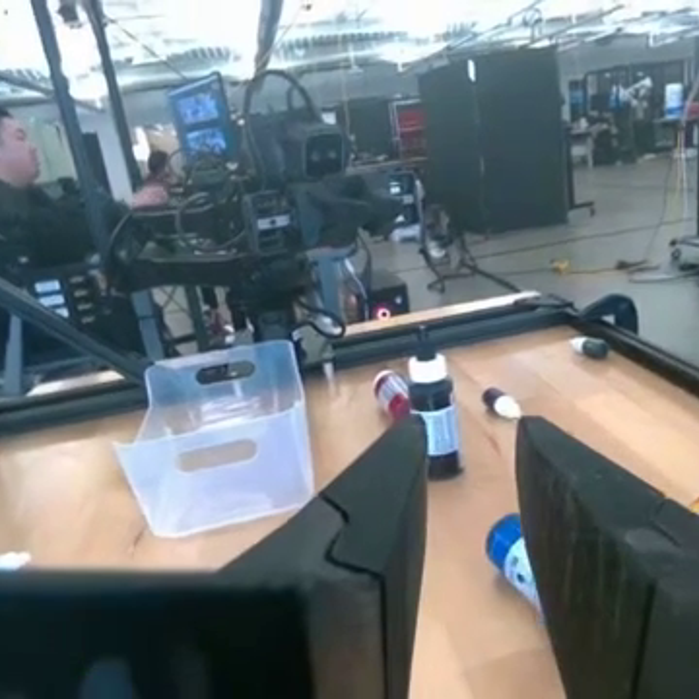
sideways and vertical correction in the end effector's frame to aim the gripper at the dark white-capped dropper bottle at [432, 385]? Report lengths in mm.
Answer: 3 mm right; 133 mm down
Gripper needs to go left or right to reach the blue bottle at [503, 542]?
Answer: right
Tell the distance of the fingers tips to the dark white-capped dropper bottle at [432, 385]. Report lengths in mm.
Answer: around 357 mm
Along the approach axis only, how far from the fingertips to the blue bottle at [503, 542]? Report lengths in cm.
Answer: around 19.7 cm
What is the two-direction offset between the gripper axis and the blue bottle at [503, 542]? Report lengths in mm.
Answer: 41 mm right; 172 mm down
